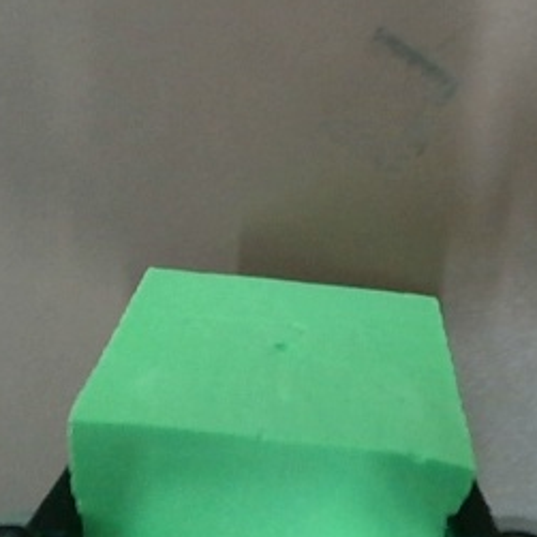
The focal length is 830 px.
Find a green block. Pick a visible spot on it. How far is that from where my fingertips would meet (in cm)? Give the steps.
Where the fingertips would meet: pixel (273, 502), depth ≈ 16.4 cm
Green block: pixel (272, 467), depth ≈ 12.1 cm
Ahead = object depth - fingertip depth = 12.1 - 16.4 = -4.3 cm
Right of the fingertips ≈ 0.3 cm
Down from the fingertips ≈ -2.1 cm
Total distance = √(ahead² + right² + down²) = √((-4.3)² + 0.3² + (-2.1)²) = 4.8 cm
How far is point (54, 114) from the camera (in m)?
0.185
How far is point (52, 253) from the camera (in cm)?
19.4
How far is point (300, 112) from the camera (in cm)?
17.4
